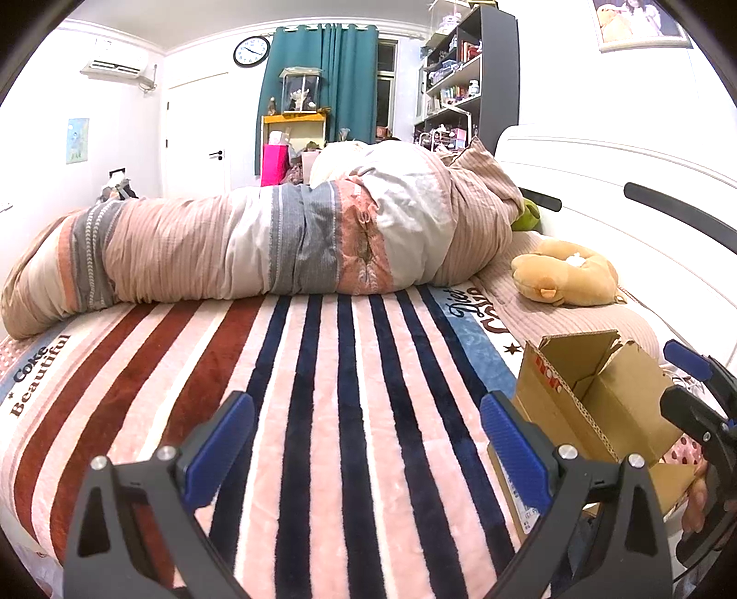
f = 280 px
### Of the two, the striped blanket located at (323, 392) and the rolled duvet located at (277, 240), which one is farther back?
The rolled duvet

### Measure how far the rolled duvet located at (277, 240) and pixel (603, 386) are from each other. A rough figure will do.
24 in

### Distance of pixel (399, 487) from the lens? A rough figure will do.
11 in

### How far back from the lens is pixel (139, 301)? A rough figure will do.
21 in

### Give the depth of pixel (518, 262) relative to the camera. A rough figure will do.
23 in

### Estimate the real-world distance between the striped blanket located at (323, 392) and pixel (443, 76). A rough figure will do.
94 in

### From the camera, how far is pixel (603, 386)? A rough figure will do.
10 in

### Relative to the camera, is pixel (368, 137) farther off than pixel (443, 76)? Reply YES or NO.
YES

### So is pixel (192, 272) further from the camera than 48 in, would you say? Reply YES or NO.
NO

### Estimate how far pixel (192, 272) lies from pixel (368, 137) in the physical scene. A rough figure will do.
103 in

